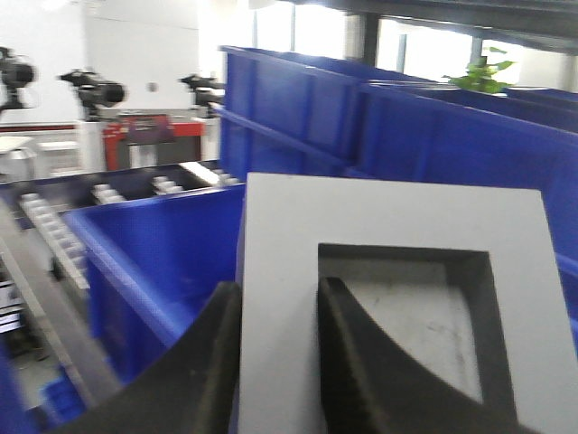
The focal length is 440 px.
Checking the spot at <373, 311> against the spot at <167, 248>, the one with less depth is the spot at <373, 311>.
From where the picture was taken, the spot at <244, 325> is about 100 millimeters away.
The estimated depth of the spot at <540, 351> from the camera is 110 millimeters.
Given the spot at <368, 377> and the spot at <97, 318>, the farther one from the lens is the spot at <97, 318>.
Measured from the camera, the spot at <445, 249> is 119 millimeters away.
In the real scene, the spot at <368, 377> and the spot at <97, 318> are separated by 508 millimeters, point to point.
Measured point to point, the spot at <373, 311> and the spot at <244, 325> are 38 millimeters apart.
